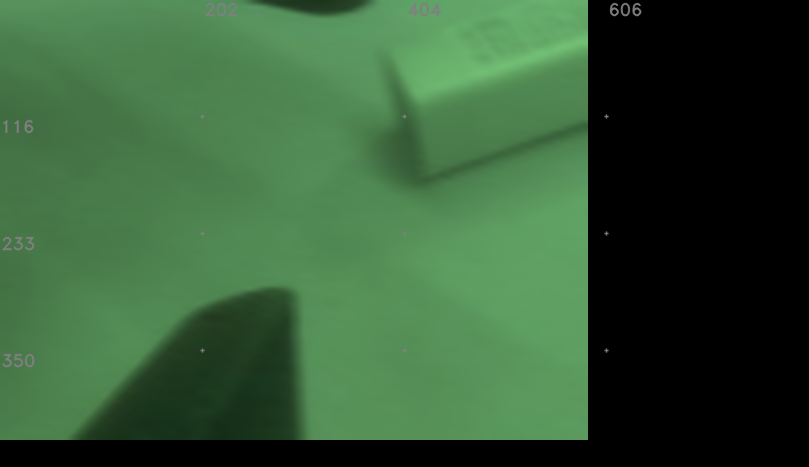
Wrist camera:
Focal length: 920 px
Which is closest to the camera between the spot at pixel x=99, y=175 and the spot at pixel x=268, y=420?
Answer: The spot at pixel x=268, y=420.
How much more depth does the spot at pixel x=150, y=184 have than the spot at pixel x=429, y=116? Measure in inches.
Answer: 1.1 in.
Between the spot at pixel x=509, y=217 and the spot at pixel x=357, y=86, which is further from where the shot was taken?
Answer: The spot at pixel x=357, y=86.
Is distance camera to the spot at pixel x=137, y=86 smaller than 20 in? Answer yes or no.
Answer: Yes.
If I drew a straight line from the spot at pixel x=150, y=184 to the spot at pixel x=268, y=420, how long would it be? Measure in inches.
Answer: 4.4 in.
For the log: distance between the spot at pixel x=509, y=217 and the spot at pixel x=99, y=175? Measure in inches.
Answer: 3.3 in.
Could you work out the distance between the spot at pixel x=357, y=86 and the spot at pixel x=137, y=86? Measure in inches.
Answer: 1.9 in.
